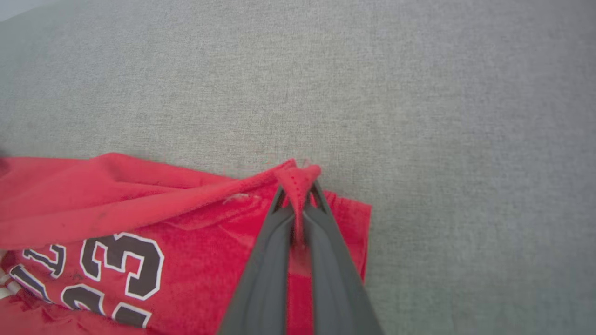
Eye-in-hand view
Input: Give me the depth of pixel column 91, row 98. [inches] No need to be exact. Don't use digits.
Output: nine inches
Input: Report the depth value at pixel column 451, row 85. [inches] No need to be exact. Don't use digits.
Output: six inches
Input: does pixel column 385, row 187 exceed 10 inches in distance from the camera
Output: no
